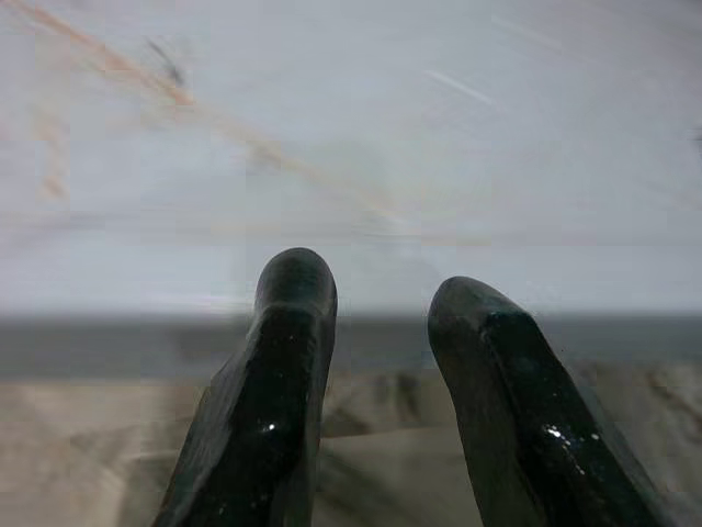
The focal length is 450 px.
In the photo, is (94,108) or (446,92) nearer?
(94,108)

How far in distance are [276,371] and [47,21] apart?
202 millimetres

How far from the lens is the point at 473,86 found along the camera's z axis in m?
0.208

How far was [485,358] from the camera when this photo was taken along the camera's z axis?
70 millimetres

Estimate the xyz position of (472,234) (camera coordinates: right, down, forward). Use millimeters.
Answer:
(39, -9, 147)

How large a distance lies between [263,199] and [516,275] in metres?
0.083

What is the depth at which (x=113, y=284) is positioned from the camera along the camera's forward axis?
121mm

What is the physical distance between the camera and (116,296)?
0.393 feet

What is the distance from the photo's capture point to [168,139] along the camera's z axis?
0.149 metres

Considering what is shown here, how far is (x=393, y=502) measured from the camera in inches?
31.12

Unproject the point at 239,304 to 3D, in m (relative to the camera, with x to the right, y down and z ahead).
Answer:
(-0.032, 0.012, 0.125)

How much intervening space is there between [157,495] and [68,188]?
2.534 ft

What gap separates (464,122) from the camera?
18.6cm

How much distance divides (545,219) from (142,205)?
0.132m

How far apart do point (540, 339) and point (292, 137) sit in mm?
118

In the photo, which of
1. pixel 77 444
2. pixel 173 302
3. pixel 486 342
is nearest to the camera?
pixel 486 342

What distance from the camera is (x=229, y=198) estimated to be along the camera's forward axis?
0.454 feet

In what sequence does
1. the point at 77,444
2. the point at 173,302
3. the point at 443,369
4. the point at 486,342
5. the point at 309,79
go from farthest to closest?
the point at 77,444 → the point at 309,79 → the point at 173,302 → the point at 443,369 → the point at 486,342

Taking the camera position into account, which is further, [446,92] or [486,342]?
[446,92]

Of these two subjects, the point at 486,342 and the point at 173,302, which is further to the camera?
the point at 173,302

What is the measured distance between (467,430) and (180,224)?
98 mm

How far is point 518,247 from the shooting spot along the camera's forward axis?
147 millimetres

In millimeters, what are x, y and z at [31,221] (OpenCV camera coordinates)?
(-92, -12, 126)
